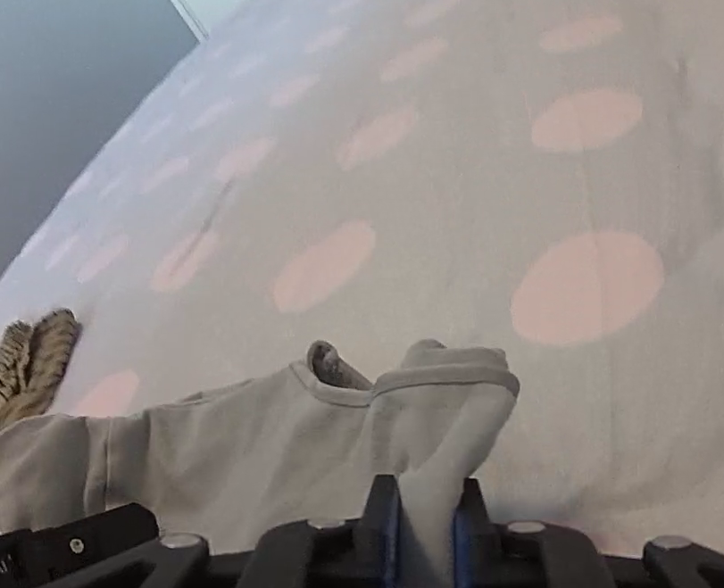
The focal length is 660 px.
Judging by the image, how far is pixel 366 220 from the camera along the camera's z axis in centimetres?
46.9

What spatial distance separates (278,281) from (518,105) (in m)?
0.22

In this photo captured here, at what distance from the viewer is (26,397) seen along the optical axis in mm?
532

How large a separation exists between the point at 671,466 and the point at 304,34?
96.0 cm

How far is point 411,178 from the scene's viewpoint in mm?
485

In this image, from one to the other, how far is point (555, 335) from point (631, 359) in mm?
43

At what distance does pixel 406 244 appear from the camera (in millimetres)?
422

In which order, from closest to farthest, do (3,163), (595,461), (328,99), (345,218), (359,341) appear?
(595,461), (359,341), (345,218), (328,99), (3,163)

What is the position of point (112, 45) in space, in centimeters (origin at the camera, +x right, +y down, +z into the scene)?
(-92.1, -91.4, 222.5)

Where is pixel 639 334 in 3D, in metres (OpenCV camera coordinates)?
(0.121, 0.017, 0.276)

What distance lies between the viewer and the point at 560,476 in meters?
0.25

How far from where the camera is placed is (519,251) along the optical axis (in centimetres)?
36.2

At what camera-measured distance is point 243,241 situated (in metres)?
0.56

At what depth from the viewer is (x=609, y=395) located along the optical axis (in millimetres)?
262

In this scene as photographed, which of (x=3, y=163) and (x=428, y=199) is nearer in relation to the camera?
(x=428, y=199)

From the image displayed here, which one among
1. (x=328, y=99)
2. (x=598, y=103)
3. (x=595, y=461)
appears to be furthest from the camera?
(x=328, y=99)

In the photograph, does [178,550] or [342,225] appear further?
[342,225]

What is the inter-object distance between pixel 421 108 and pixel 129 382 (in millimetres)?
332

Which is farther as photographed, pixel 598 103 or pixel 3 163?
pixel 3 163

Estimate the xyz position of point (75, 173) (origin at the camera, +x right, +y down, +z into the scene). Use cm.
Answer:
(-92.9, -39.7, 201.4)

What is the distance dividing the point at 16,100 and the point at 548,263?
202.3 centimetres

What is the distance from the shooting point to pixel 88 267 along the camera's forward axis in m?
0.76

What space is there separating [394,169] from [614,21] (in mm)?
237
